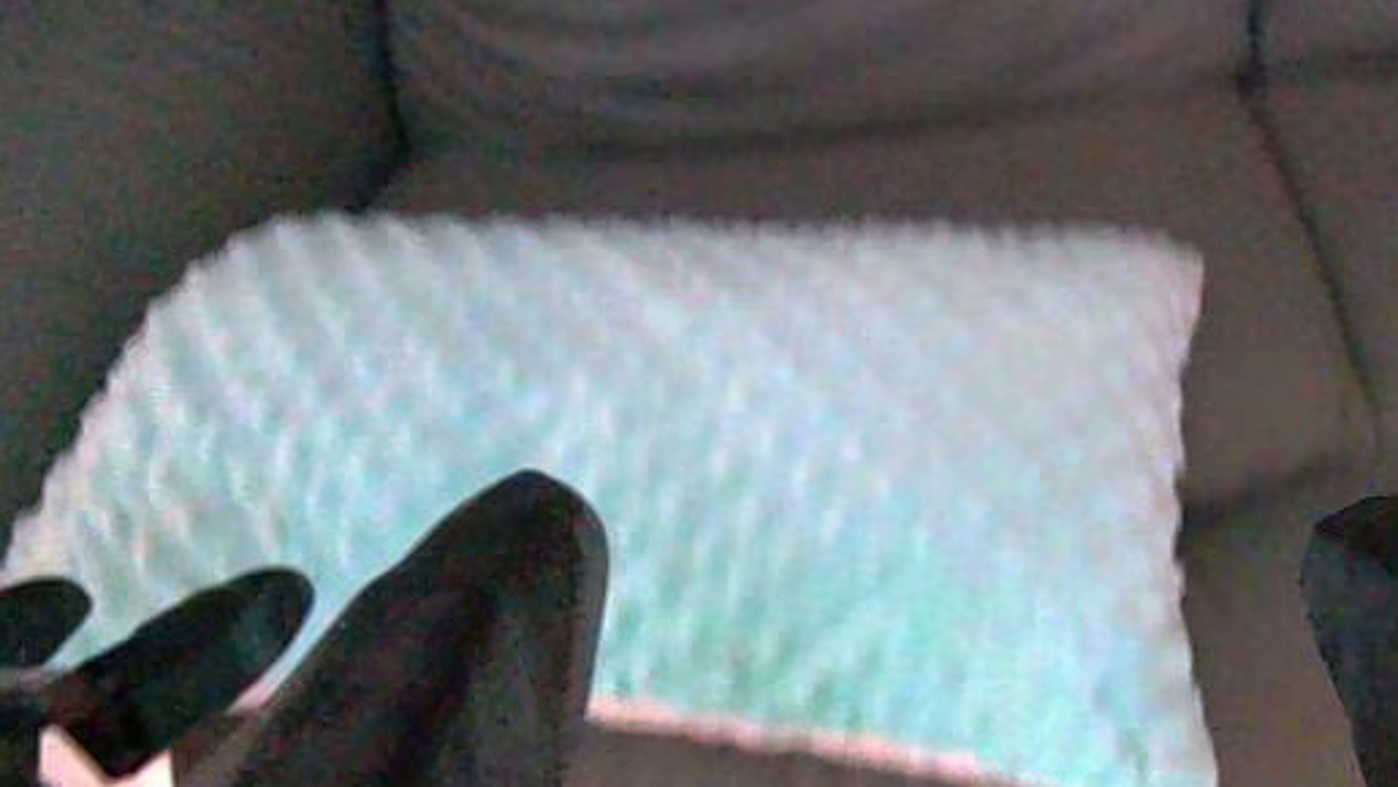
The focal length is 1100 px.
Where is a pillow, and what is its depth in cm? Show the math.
Location: (875, 454)
Endpoints: (119, 364), (1175, 534)
Size in the image = sqrt((1175 - 119)**2 + (534 - 364)**2) = 1070 px
Physical size ~ 36.6 cm
Depth = focal length * physical size / size in the image = 1100 * 36.6 / 1070 = 37.6 cm
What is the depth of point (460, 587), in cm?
7.5
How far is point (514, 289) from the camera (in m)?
0.400
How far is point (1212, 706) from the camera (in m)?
0.380
